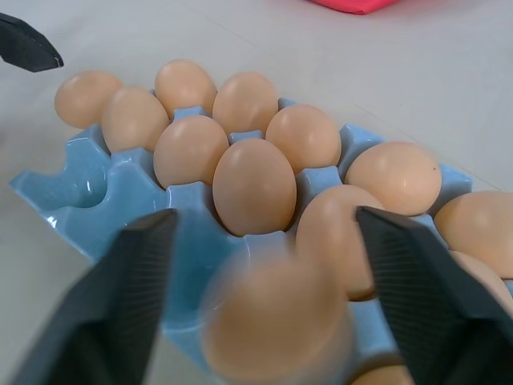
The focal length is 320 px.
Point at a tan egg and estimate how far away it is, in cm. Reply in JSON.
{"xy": [82, 96], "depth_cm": 20.2}
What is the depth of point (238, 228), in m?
0.137
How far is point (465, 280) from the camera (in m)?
0.062
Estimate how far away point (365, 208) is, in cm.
9.5
